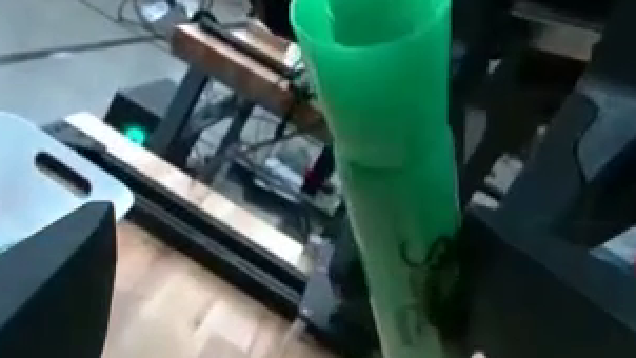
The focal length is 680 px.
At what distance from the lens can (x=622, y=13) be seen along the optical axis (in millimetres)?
132

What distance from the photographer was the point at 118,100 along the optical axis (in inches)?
81.57

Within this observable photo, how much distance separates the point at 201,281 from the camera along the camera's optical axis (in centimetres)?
63.6

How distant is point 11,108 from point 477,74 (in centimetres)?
278.6

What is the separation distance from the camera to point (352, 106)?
86 mm

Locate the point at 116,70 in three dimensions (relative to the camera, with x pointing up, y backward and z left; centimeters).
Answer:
(60.0, -365.6, 111.7)

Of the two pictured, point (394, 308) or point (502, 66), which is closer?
point (394, 308)

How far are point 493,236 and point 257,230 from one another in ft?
2.239

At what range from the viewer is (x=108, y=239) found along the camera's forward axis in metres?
0.097

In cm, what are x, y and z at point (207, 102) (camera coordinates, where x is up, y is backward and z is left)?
(21.5, -188.2, 31.2)

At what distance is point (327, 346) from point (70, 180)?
28.5 centimetres

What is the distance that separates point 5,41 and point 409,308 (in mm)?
3492

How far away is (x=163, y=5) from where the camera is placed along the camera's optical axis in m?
4.119

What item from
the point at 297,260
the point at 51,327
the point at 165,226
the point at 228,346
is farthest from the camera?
the point at 297,260

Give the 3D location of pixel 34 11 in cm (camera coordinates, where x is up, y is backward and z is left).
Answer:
(98.0, -378.3, 166.3)

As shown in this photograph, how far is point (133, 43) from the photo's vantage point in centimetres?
409.3

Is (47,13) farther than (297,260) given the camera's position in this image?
Yes

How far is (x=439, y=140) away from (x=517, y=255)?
18 millimetres

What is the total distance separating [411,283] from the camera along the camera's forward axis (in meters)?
0.116

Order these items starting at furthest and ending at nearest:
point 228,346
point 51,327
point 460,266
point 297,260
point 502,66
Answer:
point 297,260 → point 228,346 → point 502,66 → point 460,266 → point 51,327

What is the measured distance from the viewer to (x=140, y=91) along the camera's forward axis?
7.081ft

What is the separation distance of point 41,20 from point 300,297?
141.72 inches

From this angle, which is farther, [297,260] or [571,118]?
[297,260]
